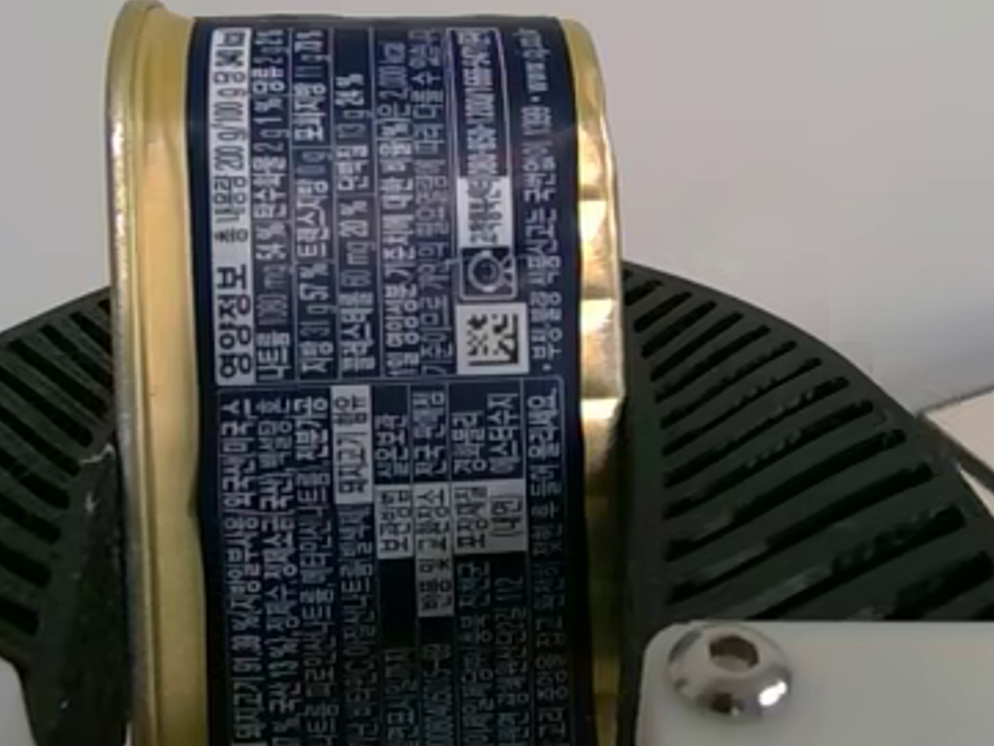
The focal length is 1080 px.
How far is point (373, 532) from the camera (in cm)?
10.0
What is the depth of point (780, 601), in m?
0.082
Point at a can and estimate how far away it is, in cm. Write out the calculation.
Position in the image: (362, 207)
Opposite edges: (124, 459), (611, 443)
Size in the image = √((611 − 124)² + (459 − 443)²) = 487 px
Actual size ≈ 4.5 cm
Depth = focal length × actual size / size in the image = 1080 × 4.5 / 487 = 10.0 cm
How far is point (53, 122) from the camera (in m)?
0.364
